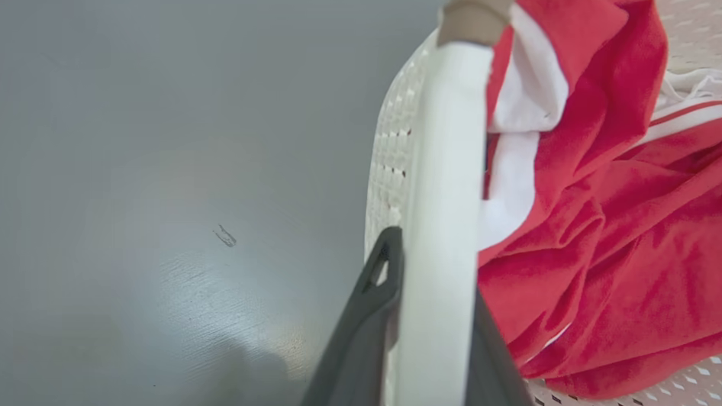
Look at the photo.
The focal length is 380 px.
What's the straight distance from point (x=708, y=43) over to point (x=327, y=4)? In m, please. 0.178 metres
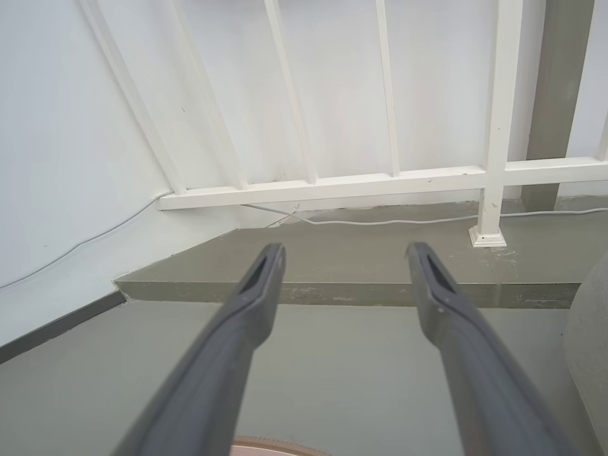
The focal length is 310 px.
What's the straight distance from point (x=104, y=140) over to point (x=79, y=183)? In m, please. 0.122 metres
